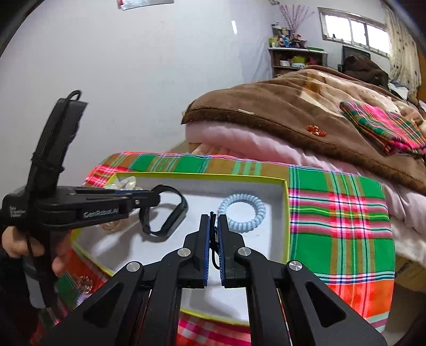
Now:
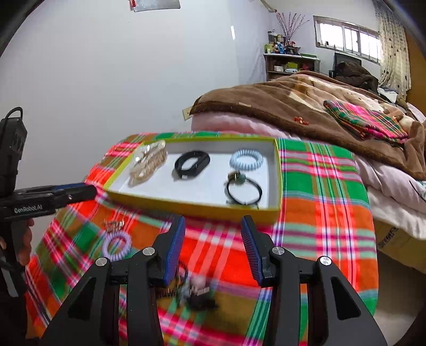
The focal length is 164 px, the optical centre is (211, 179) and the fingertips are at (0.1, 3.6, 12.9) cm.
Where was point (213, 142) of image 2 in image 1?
[197, 180]
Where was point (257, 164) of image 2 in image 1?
[256, 221]
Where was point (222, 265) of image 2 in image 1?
out of view
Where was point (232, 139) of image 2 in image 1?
[222, 177]
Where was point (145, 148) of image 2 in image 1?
[115, 184]
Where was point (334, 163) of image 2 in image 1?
[363, 209]
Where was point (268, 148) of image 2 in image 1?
[274, 190]
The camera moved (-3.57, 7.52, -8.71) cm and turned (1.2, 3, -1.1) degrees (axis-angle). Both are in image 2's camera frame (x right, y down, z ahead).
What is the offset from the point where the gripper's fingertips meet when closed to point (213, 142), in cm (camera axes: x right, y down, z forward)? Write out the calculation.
Match in image 1: (197, 180)
Lens distortion: small
Corrected for the turn = (197, 180) rotated by (-1.2, -3, 1.1) degrees = (188, 183)
Shift in y = 183 - 142 = 41 px
Pixels from centre = 183 - 179 = 4 px
Depth = (focal length * move down - pixels from centre * move ahead) / shift = (164 * 7.52 - 4 * (-8.71)) / 41 = (1233.28 - (-34.84)) / 41 = 1268.12 / 41 = 30.9 cm
Right of the camera = (x - centre x) * depth / focal length = (213 - 211) * 30.9 / 164 = 0.4 cm
Down from the camera = (y - centre y) * depth / focal length = (142 - 179) * 30.9 / 164 = -7.0 cm
From the fingertips = (right, down, depth) - fingertips = (0.4, -7.0, 30.9) - (0.1, 3.6, 12.9) = (0.3, -10.6, 18.0) cm
Would closing now pinch that exact spot? no
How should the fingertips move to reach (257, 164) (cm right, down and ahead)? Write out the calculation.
Match in image 1: (256, 221)
Lens distortion: small
Corrected for the turn = (256, 221) rotated by (-1.2, -3, 1.1) degrees = (246, 225)
Shift in y = 225 - 164 = 61 px
Pixels from centre = 225 - 179 = 46 px
Depth = (focal length * move down - pixels from centre * move ahead) / shift = (164 * 7.52 - 46 * (-8.71)) / 61 = (1233.28 - (-400.66)) / 61 = 1633.94 / 61 = 26.8 cm
Right of the camera: about 7.7 cm
Down from the camera: about -2.5 cm
From the fingertips = (right, down, depth) - fingertips = (7.7, -2.5, 26.8) - (0.1, 3.6, 12.9) = (7.6, -6.1, 13.9) cm
Would closing now pinch that exact spot? no
